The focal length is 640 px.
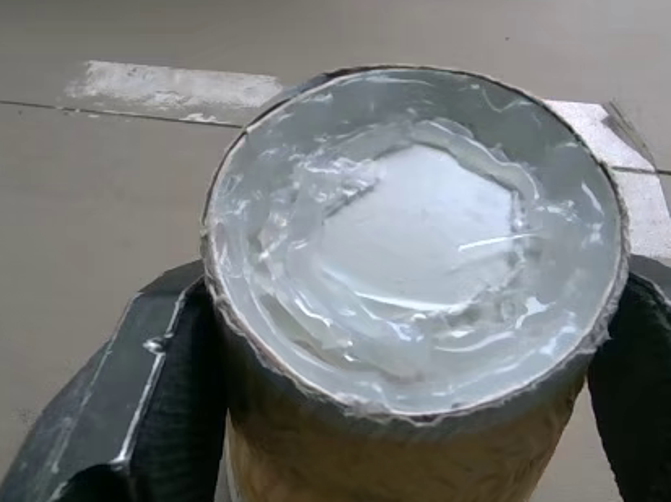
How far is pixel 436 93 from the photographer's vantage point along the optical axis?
0.298 feet

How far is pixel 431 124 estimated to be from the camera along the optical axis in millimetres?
90

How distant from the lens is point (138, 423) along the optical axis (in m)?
0.063

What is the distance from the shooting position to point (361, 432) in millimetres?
70

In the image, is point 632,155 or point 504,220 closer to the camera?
point 504,220

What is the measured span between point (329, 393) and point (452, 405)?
0.043ft

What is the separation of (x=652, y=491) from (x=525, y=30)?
0.589 ft

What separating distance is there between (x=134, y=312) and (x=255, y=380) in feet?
0.056

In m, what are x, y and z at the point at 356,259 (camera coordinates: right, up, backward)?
(0.003, -0.001, -0.079)

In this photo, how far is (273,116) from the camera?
0.087 meters

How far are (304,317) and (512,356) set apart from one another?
0.92 inches

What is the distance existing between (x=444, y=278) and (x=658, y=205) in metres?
0.123

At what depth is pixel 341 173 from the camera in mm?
85

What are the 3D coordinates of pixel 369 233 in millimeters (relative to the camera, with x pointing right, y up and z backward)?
(4, 2, -81)

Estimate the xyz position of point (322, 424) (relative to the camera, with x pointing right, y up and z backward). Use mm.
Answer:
(-1, -19, -72)

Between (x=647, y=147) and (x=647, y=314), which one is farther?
(x=647, y=147)

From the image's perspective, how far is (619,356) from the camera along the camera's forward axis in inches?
3.35

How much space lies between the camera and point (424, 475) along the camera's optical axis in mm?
76

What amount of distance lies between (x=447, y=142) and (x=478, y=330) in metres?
0.028

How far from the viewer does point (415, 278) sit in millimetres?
77
